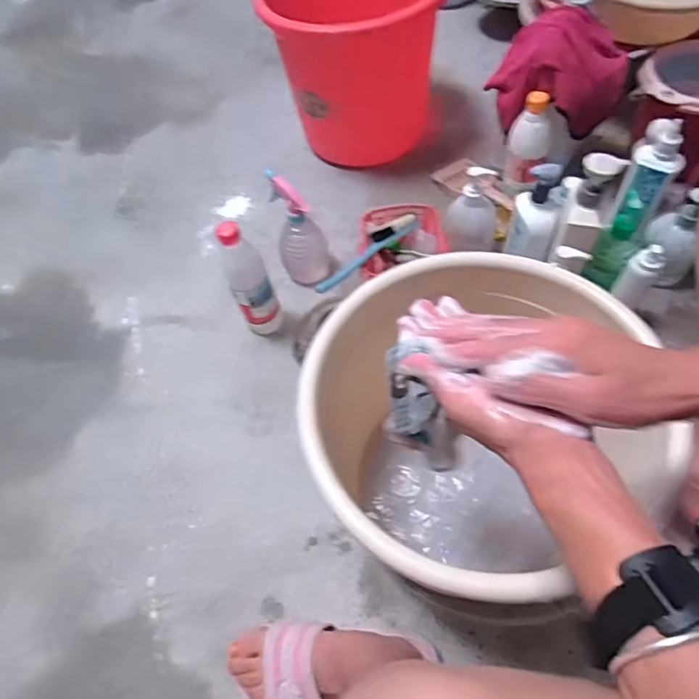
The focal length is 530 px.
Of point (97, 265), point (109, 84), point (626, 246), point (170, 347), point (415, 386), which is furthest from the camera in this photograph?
point (109, 84)

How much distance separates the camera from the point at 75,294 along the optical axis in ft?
3.258

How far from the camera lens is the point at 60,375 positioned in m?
0.901

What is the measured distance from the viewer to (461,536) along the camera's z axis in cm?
62.6

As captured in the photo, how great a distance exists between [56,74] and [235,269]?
1218 mm

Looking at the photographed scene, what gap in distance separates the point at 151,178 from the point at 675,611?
119.1 cm

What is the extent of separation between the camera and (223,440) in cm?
79.5

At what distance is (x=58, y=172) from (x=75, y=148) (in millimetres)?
79

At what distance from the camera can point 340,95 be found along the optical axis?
0.956m

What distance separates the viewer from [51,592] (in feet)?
2.300

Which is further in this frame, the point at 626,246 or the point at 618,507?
the point at 626,246

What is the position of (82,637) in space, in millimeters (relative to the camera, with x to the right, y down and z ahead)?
(-332, 358, 661)

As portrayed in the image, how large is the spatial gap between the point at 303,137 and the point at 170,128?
13.12 inches

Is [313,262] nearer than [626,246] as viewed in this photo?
No

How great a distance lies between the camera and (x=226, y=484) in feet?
2.499

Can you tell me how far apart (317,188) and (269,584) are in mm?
723

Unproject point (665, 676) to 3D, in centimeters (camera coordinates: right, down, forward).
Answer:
(13.1, 13.6, 22.1)

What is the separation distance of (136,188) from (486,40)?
0.894 meters

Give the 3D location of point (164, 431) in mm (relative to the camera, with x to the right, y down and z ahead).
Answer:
(-282, 125, 809)

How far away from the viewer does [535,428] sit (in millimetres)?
311

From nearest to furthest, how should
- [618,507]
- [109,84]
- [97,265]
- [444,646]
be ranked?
1. [618,507]
2. [444,646]
3. [97,265]
4. [109,84]

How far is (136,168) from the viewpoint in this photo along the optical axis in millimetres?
1177

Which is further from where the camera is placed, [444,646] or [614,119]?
[614,119]
